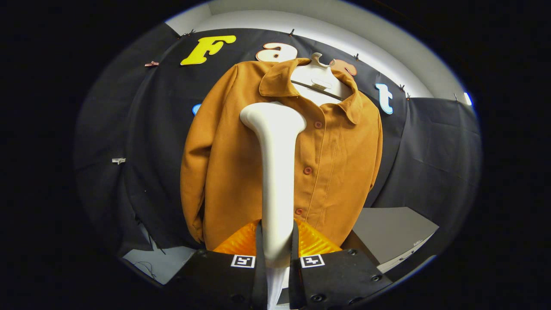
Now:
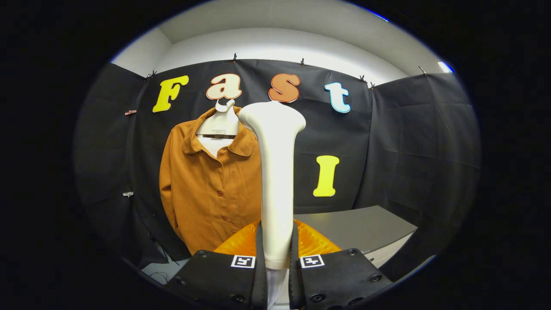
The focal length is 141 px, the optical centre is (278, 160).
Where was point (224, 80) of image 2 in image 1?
[278, 48]
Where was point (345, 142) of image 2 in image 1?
[382, 142]
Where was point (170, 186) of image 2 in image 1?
[211, 146]
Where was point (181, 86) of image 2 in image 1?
[226, 43]
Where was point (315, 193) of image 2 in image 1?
hidden
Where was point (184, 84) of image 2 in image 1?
[230, 42]
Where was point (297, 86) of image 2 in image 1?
[352, 76]
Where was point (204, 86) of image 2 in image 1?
[253, 49]
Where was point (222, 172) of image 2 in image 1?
[320, 137]
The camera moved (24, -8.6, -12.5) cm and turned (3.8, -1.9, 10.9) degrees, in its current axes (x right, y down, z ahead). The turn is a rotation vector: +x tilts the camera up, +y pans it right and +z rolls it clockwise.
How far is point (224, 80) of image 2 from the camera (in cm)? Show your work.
Match in image 1: (278, 48)
Lens distortion: too large to triangulate
Depth by eye ≈ 71.7 cm
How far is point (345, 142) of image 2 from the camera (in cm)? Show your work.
Match in image 1: (382, 142)
Lens distortion: too large to triangulate
Depth by eye ≈ 86.5 cm
